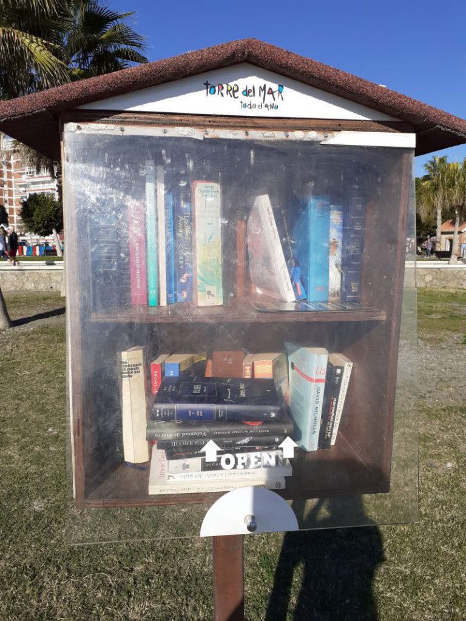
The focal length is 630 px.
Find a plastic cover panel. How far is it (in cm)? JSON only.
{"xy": [238, 328], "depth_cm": 100.1}
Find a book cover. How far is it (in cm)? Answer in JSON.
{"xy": [218, 430], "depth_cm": 94.7}
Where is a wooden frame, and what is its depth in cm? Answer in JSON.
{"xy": [242, 321], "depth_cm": 93.7}
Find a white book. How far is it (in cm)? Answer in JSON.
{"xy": [161, 233], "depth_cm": 93.5}
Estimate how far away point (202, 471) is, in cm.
95.3
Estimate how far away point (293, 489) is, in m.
0.967
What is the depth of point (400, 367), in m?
0.989
